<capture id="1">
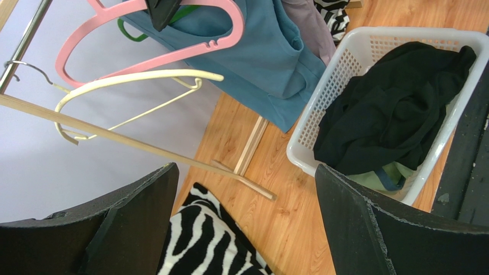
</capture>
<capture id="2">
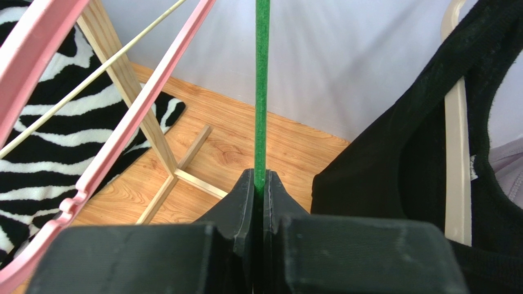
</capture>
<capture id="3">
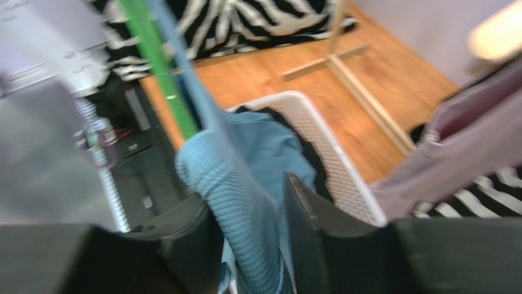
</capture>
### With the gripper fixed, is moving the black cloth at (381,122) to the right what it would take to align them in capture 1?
no

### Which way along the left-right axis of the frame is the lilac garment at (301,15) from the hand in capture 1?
right

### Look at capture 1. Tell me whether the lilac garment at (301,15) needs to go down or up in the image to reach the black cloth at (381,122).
down

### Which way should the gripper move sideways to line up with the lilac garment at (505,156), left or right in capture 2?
right

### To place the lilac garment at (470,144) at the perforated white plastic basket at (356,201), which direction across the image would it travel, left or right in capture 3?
left

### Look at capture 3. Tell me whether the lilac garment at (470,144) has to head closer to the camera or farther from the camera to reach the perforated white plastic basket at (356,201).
farther

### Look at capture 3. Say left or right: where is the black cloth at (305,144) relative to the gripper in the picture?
right

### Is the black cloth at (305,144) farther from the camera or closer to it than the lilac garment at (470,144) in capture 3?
farther

